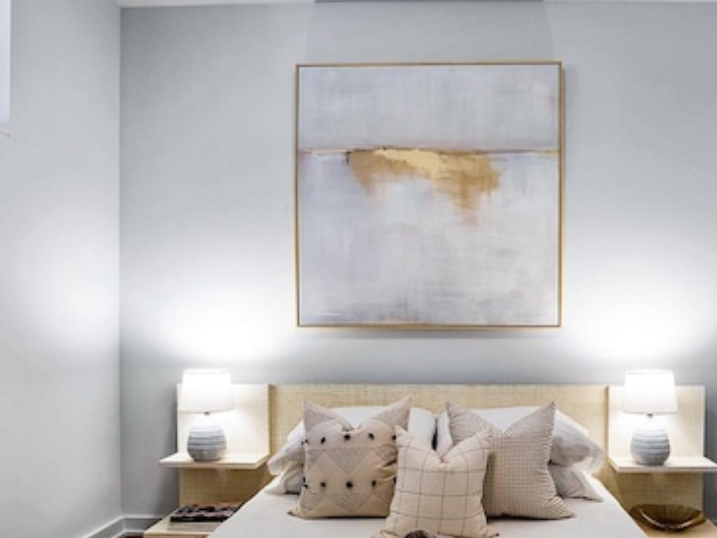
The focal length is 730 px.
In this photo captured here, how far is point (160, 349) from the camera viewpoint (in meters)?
3.82

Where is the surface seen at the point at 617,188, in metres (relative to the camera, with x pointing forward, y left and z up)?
(3.52, -1.28, 0.40)

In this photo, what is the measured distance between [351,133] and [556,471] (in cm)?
188

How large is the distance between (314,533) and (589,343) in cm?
170

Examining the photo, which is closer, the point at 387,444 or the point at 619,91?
the point at 387,444

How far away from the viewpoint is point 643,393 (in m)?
3.18

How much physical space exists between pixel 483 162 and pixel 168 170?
1588 mm

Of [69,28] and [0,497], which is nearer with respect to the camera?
[0,497]

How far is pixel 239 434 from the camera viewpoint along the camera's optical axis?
11.9ft

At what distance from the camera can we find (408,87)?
364cm

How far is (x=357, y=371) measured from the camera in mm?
3659

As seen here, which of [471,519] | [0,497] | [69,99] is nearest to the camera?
[471,519]

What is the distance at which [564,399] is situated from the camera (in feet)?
11.2

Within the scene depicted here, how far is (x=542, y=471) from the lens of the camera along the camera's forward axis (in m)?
2.64

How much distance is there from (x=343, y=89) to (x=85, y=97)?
3.89 feet

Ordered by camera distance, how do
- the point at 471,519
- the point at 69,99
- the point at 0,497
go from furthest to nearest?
the point at 69,99, the point at 0,497, the point at 471,519

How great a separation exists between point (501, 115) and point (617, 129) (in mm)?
582

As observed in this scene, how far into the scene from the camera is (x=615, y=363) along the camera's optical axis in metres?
3.49

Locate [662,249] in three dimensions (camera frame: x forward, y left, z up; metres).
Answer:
(3.48, -1.50, 0.10)

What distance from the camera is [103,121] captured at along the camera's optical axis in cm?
371

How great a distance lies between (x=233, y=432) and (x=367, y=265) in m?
1.04

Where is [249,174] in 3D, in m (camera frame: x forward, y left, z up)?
(3.78, 0.54, 0.47)

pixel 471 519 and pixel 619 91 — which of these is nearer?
pixel 471 519
